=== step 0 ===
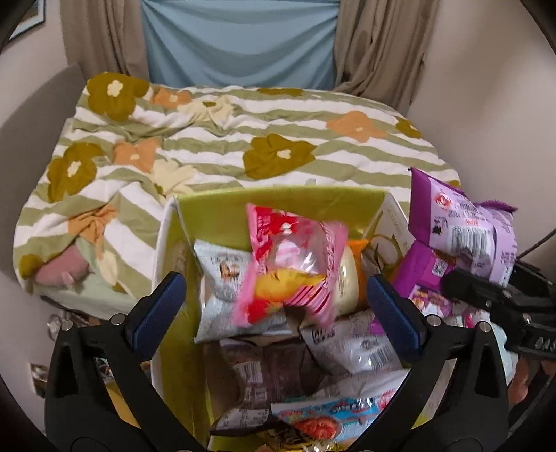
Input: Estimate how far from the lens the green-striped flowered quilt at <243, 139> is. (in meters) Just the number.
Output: 0.720
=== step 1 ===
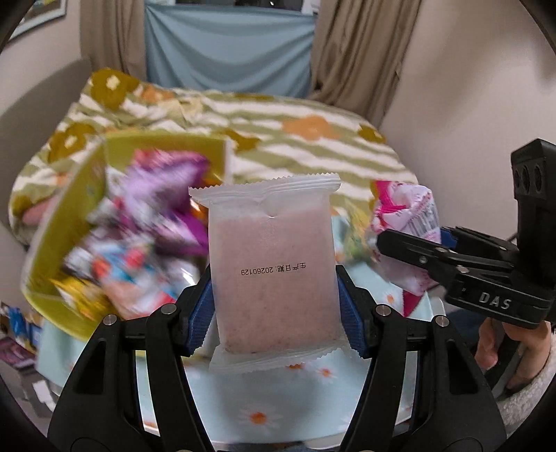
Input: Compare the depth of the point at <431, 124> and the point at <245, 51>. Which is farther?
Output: point at <245, 51>
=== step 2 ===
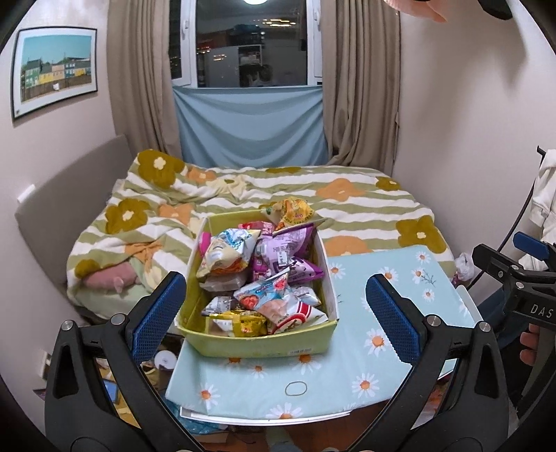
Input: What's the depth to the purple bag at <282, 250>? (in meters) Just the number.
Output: 0.354
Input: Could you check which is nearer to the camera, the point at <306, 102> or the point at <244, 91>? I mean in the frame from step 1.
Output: point at <306, 102>
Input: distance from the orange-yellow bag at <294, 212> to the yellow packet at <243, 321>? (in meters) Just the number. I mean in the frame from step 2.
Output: 0.224
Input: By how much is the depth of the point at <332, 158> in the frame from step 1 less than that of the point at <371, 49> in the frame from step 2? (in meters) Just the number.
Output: 0.209
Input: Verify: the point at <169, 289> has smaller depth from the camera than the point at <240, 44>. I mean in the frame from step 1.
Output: yes
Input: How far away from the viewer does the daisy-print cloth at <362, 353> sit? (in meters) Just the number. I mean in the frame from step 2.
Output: 0.319
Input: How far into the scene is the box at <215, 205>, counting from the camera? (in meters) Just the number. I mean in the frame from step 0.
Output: 0.207
